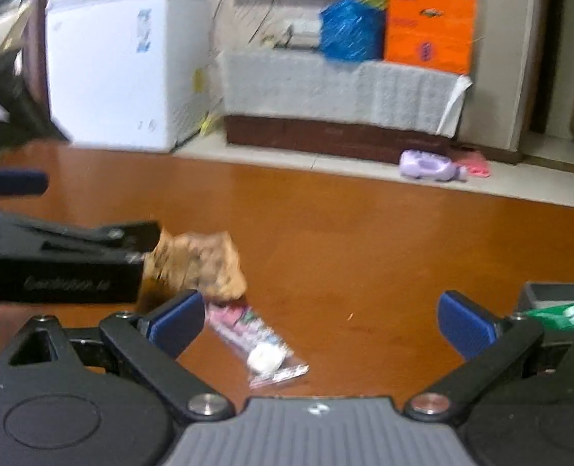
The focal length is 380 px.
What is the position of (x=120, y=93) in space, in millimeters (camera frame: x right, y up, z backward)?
(-938, 750, -1846)

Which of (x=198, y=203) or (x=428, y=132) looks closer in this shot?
(x=198, y=203)

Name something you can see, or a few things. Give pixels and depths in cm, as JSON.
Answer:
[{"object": "grey tray", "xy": [564, 290], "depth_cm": 22.0}, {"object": "pink-and-white sachet", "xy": [255, 337], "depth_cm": 25.7}]

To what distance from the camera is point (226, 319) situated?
27.1cm

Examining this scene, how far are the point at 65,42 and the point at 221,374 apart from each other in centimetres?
232.6

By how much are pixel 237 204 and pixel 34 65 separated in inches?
91.12

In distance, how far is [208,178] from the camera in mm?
499

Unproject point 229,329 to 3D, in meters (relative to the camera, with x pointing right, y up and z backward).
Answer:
(-0.042, -0.069, -0.264)

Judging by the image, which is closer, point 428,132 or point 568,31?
point 428,132

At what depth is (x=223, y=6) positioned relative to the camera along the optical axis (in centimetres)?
210.5

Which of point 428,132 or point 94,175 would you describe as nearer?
point 94,175

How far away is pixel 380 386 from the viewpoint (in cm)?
22.2

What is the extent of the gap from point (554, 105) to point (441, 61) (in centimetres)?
233.3

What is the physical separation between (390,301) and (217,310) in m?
0.14

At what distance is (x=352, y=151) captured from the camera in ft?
6.36

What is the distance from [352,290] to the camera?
0.30 m

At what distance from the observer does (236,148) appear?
2.06 metres

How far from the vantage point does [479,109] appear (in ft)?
6.56
